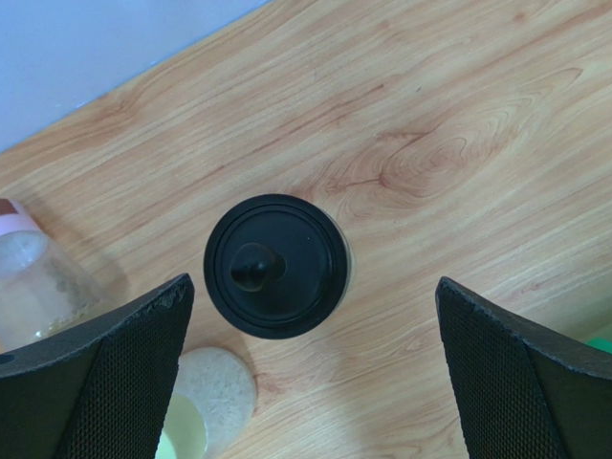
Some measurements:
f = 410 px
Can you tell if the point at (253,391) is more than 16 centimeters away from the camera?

yes

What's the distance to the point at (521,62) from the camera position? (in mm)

Looks like 272 millimeters.

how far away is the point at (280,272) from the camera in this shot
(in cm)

I'd estimate 16.0 centimeters.

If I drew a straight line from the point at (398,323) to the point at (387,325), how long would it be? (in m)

That's roughly 0.007 meters.

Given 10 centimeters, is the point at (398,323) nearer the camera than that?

no

